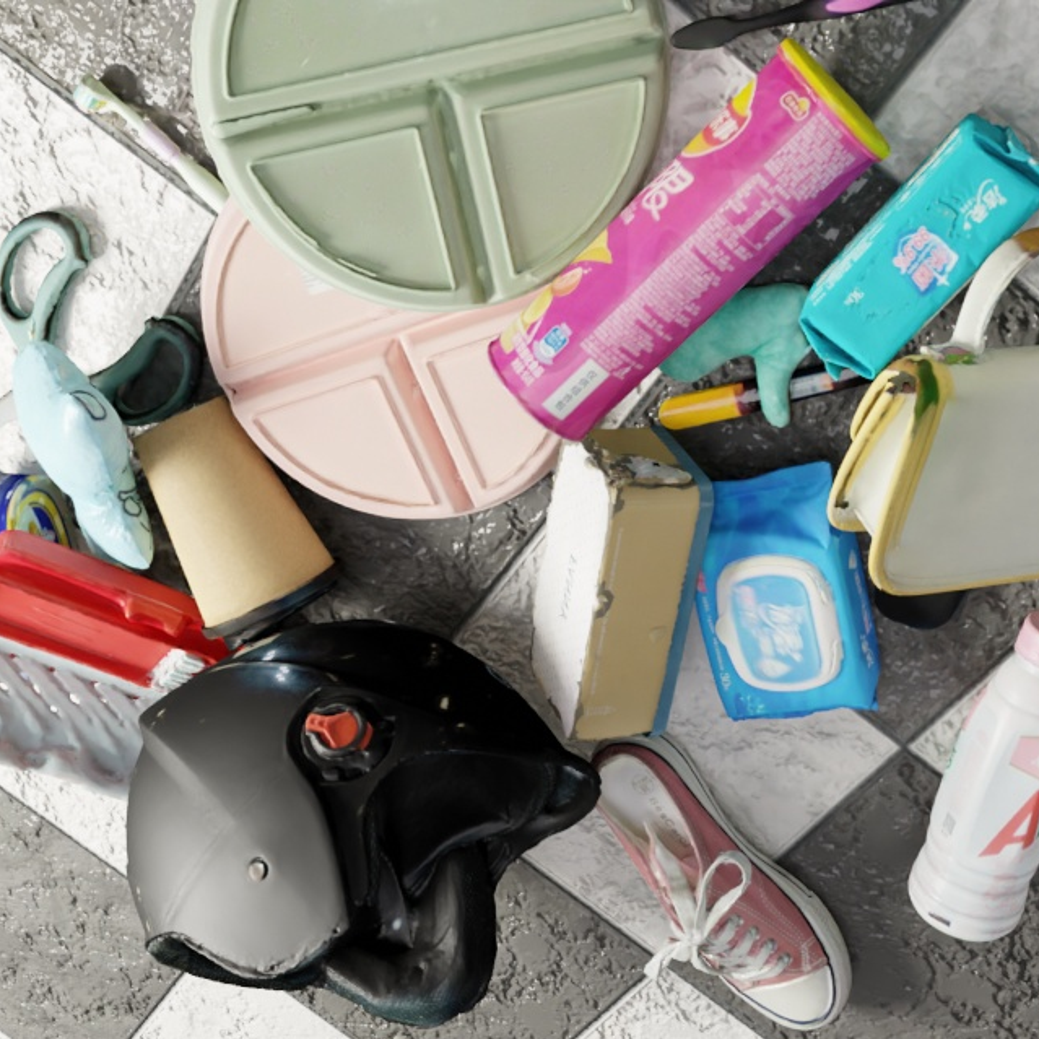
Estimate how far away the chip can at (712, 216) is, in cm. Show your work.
Edge pixels: (842, 88), (524, 409)
Actual size across the line of sight ≈ 22.0 cm
Size in pixels = √((842 − 524)² + (409 − 88)²) = 452 px
Focal length ≈ 1490 px
Distance from the camera = focal length × actual size / size in pixels = 1490 × 22.0 / 452 = 72.5 cm
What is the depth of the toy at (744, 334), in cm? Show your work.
Edge pixels: (660, 365), (787, 423)
Actual size across the line of sight ≈ 7.3 cm
Size in pixels = √((787 − 660)² + (423 − 365)²) = 140 px
Distance from the camera = focal length × actual size / size in pixels = 1490 × 7.3 / 140 = 77.7 cm
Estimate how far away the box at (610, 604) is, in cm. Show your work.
Edge pixels: (646, 427), (582, 742)
Actual size across the line of sight ≈ 17.9 cm
Size in pixels = √((646 − 582)² + (742 − 427)²) = 321 px
Distance from the camera = focal length × actual size / size in pixels = 1490 × 17.9 / 321 = 83.1 cm
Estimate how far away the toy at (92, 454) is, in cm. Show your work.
Edge pixels: (20, 348), (153, 559)
Actual size across the line of sight ≈ 14.4 cm
Size in pixels = √((153 − 20)² + (559 − 348)²) = 249 px
Distance from the camera = focal length × actual size / size in pixels = 1490 × 14.4 / 249 = 86.2 cm
